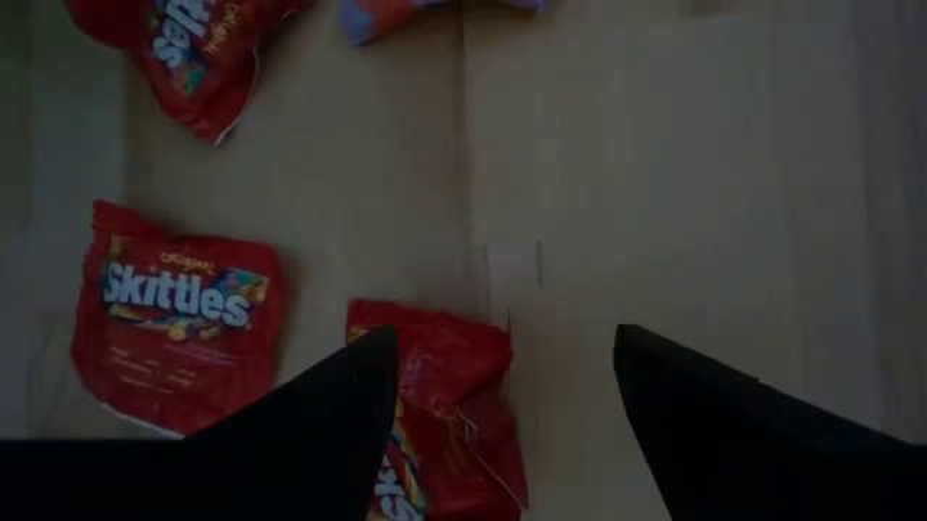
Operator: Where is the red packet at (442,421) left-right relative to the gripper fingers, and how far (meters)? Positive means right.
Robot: -0.02
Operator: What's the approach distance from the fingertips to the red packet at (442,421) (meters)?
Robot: 0.01
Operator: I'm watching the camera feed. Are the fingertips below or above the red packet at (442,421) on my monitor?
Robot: above
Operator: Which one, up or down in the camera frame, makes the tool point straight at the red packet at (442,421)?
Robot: down
